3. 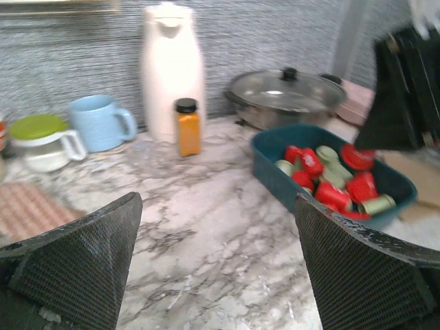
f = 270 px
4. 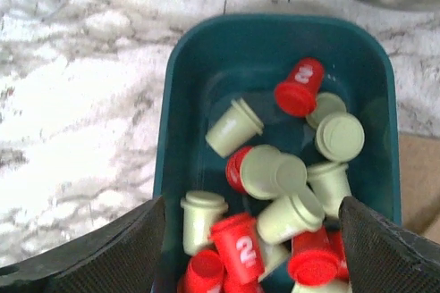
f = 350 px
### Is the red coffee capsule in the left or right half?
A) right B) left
A

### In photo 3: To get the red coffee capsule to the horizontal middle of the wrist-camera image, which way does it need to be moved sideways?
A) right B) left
B

